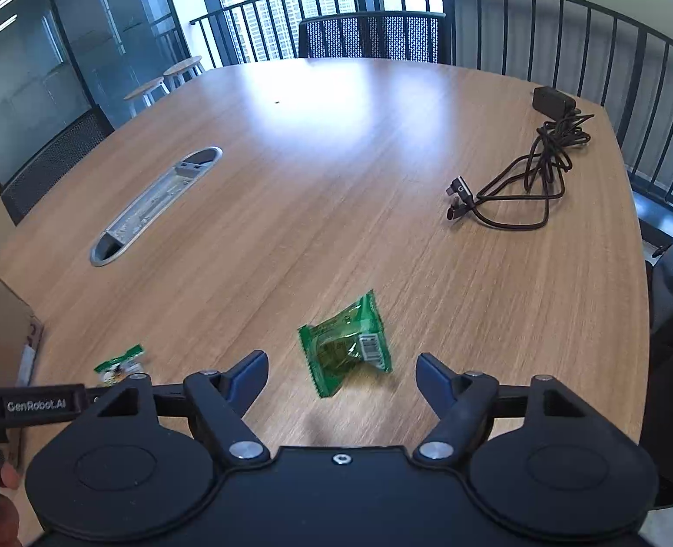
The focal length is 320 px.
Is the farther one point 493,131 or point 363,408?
point 493,131

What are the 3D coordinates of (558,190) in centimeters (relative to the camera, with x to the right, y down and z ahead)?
(23.9, -9.1, 28.4)

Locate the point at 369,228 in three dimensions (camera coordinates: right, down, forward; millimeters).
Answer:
(29, -40, 289)

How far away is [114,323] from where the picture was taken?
26.9 centimetres

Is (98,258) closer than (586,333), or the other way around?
(586,333)

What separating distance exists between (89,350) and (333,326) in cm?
25.9

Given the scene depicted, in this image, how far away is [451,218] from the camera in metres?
0.263

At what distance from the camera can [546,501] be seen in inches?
1.39

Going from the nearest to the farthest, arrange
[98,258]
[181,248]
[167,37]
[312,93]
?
[181,248], [98,258], [312,93], [167,37]

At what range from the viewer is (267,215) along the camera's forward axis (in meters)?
0.324

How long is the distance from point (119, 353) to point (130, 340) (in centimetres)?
1.7

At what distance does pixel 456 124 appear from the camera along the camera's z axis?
0.389m

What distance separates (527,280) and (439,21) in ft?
2.435

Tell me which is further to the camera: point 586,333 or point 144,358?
point 144,358

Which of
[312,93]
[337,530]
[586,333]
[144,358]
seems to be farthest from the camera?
[312,93]

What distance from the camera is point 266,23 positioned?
57.61 inches

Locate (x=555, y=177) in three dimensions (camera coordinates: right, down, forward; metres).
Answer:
(0.247, -0.111, 0.296)

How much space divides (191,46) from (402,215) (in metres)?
2.428

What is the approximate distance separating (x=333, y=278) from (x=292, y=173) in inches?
6.64

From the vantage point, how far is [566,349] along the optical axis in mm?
187

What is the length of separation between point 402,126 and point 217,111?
15.44 inches

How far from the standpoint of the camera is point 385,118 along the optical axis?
0.421 meters

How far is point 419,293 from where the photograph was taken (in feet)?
0.784
